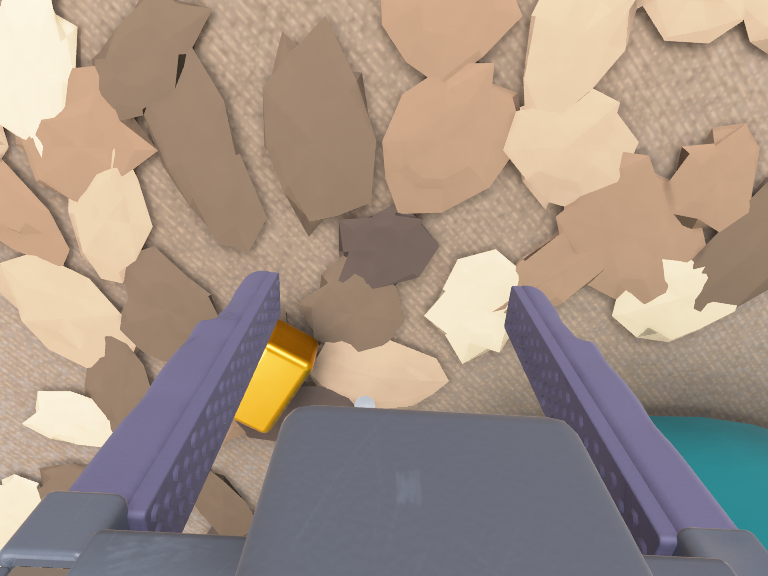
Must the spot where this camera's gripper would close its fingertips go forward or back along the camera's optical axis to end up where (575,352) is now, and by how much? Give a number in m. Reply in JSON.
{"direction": "back", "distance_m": 0.044}

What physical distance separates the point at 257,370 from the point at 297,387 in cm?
2.0

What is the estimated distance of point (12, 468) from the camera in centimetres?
27.0

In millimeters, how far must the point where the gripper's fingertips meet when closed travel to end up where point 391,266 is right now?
47

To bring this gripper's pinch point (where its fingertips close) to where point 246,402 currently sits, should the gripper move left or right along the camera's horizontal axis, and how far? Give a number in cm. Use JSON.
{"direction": "left", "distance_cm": 6.7}

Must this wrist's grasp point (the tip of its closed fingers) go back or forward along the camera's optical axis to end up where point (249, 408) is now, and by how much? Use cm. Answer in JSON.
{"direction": "forward", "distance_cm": 5.0}

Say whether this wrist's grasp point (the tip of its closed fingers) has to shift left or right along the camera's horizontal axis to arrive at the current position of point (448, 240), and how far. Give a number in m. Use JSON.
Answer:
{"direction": "right", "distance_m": 0.025}

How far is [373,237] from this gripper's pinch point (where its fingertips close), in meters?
0.048

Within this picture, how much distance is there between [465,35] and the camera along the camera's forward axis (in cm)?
17.5

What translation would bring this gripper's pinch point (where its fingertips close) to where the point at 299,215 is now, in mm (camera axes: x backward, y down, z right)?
(-37, -36, -41)

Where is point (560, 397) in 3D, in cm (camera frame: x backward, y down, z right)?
(-11.7, 2.7, 4.4)

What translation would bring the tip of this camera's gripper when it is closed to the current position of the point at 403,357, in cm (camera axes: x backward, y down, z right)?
(-6.6, 3.0, 0.6)

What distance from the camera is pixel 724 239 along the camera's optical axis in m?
0.207

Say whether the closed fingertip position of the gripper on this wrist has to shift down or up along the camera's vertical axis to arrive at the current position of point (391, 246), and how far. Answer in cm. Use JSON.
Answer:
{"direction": "up", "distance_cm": 2.3}

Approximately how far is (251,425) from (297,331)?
4.9 centimetres

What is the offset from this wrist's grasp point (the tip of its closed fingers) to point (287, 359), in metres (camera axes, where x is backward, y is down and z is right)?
(-0.039, 0.027, -0.046)

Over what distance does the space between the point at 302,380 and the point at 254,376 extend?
0.84 inches

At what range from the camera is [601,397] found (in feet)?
0.349

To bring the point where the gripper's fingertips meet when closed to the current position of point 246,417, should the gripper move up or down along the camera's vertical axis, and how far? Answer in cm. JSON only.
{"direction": "down", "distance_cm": 5.6}

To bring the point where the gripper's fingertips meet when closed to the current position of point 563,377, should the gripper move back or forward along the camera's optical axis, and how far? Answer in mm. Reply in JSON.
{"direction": "back", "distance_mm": 52}
